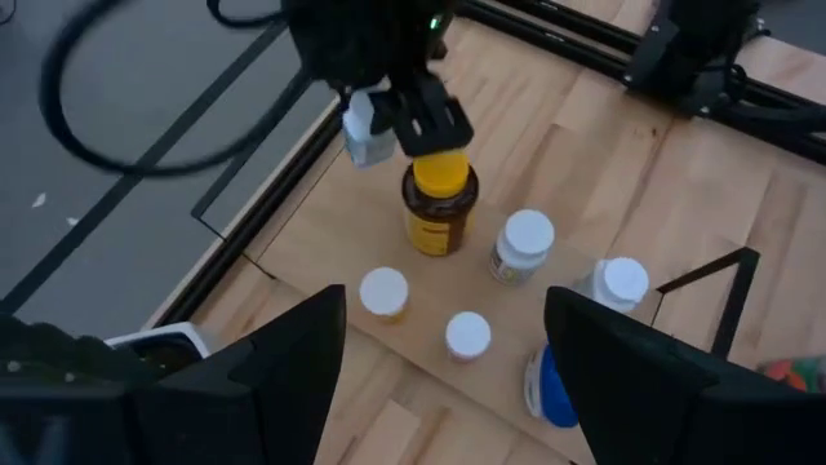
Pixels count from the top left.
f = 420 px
Input: what's the x/y/z offset of the white-capped bottle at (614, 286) from the fingertips in cm? camera axes: x right, y up, z backward
Output: [16.4, -2.4, -25.5]
